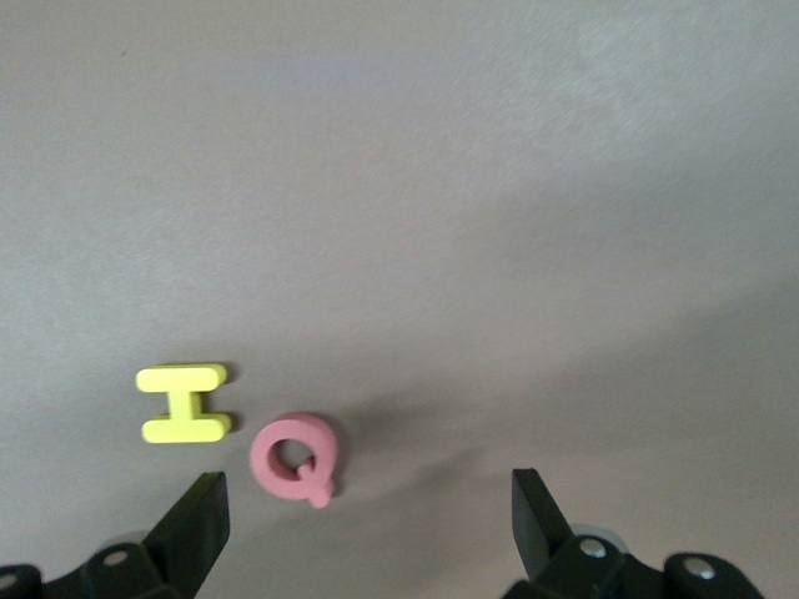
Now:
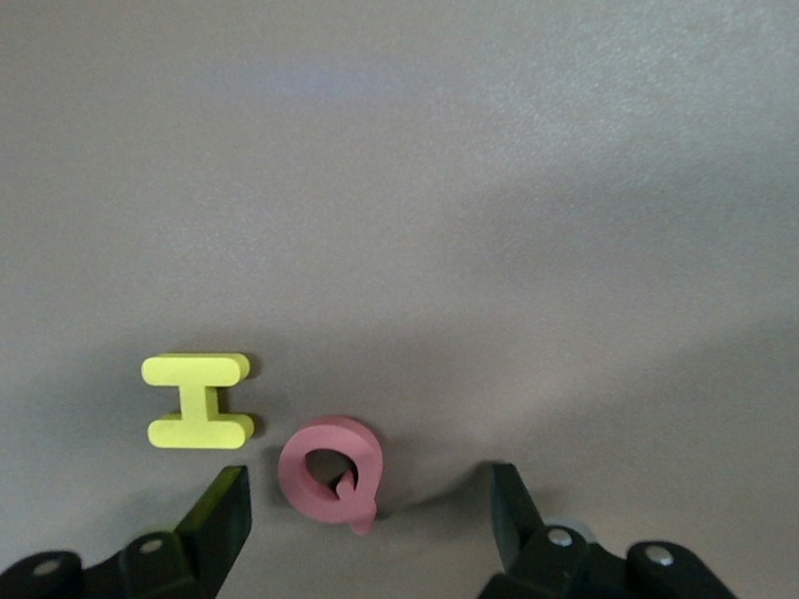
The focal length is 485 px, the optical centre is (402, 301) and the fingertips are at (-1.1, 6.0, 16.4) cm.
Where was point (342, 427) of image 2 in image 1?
[304, 421]
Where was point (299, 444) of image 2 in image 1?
[267, 436]
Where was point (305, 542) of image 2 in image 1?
[272, 514]
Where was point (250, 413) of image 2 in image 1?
[229, 412]
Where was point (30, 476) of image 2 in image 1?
[41, 472]
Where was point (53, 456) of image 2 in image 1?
[60, 455]
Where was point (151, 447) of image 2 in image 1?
[145, 443]
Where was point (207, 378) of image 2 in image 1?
[191, 385]
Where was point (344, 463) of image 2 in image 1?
[306, 449]
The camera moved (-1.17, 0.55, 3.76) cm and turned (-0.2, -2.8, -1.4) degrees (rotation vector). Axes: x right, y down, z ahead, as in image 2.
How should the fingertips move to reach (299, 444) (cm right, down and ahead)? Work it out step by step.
Same point in image 1: (267, 436)
Lens distortion: small
Corrected for the turn = (267, 436) rotated by (0.2, 2.8, 1.4) degrees = (289, 430)
Parallax in y = 430 − 444 = -14 px
Pixels from centre = 430 − 301 = 129 px
Depth = (focal length × move down − pixels from centre × move ahead) / parallax = (485 × 0.55 − 129 × 3.76) / (-14) = (266.75 − 485.04) / (-14) = -218.29 / (-14) = 15.6 cm
Right of the camera = (x − centre x) × depth / focal length = (299 − 402) × 15.6 / 485 = -3.3 cm
Down from the camera = (y − centre y) × depth / focal length = (444 − 301) × 15.6 / 485 = 4.6 cm
From the fingertips = (right, down, depth) − fingertips = (-3.3, 4.6, 15.6) − (-1.1, 6.0, 16.4) = (-2.2, -1.4, -0.8) cm
If I closed now, would that point be between the fingertips? maybe
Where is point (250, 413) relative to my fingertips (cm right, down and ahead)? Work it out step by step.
Same point in image 1: (229, 412)
Lens distortion: small
Corrected for the turn = (229, 412) rotated by (0.2, 2.8, 1.4) degrees = (253, 405)
Parallax in y = 405 − 413 = -8 px, too small to triangulate
Depth ≈ 15.5 cm
Right of the camera = (x − centre x) × depth / focal length = (250 − 402) × 15.5 / 485 = -4.9 cm
Down from the camera = (y − centre y) × depth / focal length = (413 − 301) × 15.5 / 485 = 3.6 cm
From the fingertips = (right, down, depth) − fingertips = (-4.9, 3.6, 15.5) − (-1.1, 6.0, 16.4) = (-3.8, -2.4, -0.9) cm
If I closed now, would that point be between the fingertips? no
